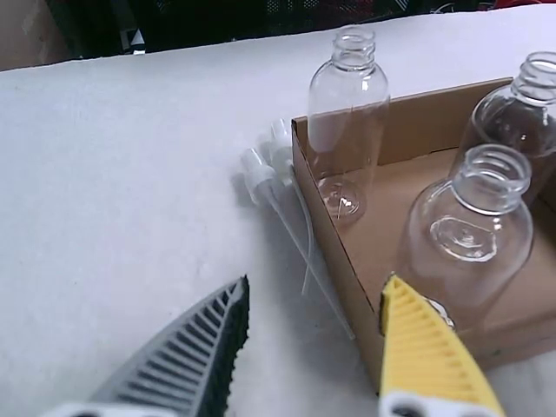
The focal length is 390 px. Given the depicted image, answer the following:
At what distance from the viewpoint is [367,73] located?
0.584ft

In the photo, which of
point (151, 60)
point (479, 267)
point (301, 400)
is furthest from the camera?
point (151, 60)

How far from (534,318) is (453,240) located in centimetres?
4.6

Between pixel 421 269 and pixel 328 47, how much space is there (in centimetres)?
27.0

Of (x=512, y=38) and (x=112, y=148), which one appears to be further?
(x=512, y=38)

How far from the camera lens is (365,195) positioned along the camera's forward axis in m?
0.240

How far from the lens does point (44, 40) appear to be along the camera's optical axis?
883 mm

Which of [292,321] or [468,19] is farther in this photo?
[468,19]

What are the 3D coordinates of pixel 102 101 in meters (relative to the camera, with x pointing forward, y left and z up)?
(0.324, 0.137, 0.084)

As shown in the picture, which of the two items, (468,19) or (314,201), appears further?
(468,19)

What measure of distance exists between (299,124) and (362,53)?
57mm

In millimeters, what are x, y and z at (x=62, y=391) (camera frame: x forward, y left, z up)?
(192, 101, -91)

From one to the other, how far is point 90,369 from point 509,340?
0.190 m

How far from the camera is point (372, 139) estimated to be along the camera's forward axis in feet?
0.671

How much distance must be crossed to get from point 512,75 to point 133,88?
1.051 ft

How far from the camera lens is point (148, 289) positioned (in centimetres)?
22.3

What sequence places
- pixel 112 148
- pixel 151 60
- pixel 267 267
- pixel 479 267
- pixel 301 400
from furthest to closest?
pixel 151 60
pixel 112 148
pixel 267 267
pixel 301 400
pixel 479 267

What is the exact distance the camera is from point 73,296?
22.1 cm

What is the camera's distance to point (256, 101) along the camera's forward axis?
0.320 m

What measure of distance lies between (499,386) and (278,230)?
13.8cm

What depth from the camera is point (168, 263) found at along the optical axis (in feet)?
0.763

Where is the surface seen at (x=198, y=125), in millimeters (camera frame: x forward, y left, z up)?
(304, 55, 61)

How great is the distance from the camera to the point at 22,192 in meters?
0.267
